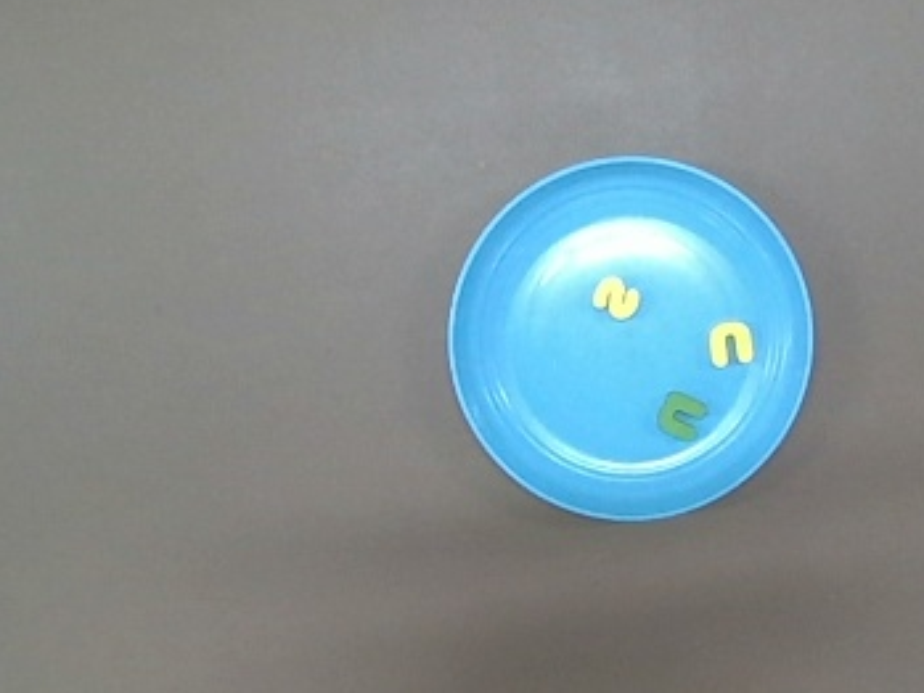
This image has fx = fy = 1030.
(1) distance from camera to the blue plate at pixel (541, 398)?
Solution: 577 mm
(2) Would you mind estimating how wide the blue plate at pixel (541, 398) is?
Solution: 198 mm
